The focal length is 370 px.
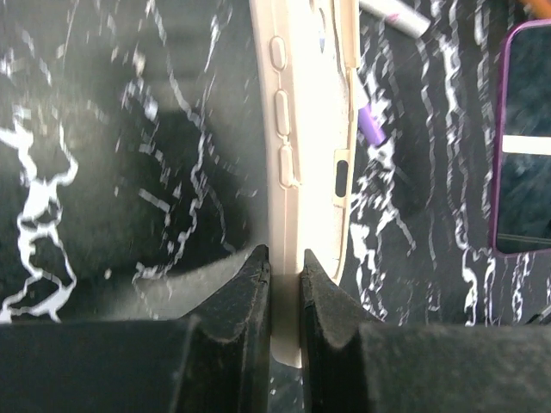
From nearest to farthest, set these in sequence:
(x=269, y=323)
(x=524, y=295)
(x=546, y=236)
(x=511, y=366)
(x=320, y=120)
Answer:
1. (x=511, y=366)
2. (x=269, y=323)
3. (x=320, y=120)
4. (x=546, y=236)
5. (x=524, y=295)

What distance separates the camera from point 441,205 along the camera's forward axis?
32.5 centimetres

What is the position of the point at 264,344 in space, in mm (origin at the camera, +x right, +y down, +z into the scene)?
(-3, 40, 108)

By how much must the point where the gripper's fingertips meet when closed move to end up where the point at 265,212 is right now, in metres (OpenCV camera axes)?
(-0.010, -0.016, 0.076)

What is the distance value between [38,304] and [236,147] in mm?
120

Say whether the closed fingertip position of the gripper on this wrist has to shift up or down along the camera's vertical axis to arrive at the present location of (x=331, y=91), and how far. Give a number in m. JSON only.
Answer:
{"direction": "up", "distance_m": 0.067}

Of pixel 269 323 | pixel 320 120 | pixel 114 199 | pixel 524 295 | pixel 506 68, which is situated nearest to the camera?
pixel 269 323

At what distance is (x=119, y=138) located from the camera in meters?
0.177

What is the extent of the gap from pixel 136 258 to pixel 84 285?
2.5 cm

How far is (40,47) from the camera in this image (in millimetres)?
158

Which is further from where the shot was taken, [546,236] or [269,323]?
[546,236]

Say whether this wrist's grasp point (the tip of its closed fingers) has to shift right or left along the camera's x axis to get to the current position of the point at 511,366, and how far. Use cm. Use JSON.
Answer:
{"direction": "right", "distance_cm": 1.6}

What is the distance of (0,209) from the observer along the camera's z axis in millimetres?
155

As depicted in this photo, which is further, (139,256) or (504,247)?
(504,247)

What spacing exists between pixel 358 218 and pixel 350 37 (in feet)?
0.475

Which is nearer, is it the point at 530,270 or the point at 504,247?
the point at 504,247

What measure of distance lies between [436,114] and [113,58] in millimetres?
252

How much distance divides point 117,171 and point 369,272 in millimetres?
190

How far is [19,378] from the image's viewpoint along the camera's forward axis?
32 mm

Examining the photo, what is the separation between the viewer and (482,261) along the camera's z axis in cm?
37.5

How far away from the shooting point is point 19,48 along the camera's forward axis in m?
0.154

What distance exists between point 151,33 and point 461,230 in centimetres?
30.7

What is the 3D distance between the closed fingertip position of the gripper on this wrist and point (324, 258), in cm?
2.5

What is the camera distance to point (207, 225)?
205mm

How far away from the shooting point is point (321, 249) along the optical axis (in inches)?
6.42

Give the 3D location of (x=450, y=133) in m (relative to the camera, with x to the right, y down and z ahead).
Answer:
(0.157, -0.065, 0.325)

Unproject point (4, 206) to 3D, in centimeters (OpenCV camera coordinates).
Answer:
(-11.1, 0.0, 15.6)
